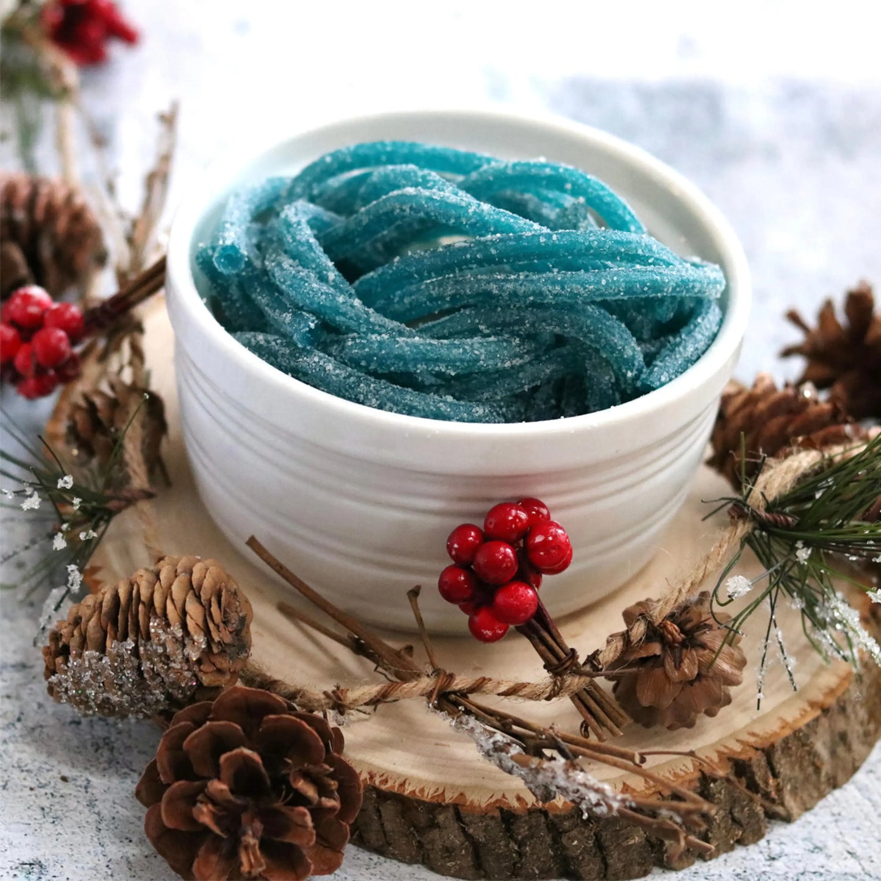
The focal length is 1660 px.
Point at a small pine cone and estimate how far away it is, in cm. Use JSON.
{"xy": [150, 641], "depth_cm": 32.6}
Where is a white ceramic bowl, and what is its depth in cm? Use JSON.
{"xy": [436, 469], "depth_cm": 32.2}
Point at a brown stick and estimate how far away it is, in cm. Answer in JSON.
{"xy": [338, 615], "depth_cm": 34.5}
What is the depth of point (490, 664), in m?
0.356
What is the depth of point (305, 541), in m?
0.346
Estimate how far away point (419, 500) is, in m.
0.329
